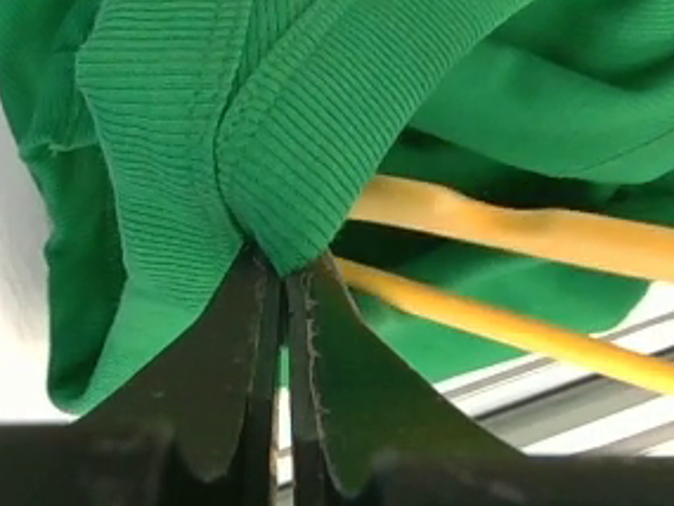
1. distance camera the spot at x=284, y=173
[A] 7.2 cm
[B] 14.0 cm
[B] 14.0 cm
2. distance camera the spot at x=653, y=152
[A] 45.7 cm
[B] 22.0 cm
[B] 22.0 cm
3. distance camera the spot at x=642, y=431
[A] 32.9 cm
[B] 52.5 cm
[A] 32.9 cm
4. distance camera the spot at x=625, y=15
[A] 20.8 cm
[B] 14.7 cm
[A] 20.8 cm
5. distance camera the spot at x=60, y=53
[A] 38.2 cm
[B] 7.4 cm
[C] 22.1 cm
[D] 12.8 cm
[C] 22.1 cm
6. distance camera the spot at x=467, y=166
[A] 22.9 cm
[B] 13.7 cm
[A] 22.9 cm
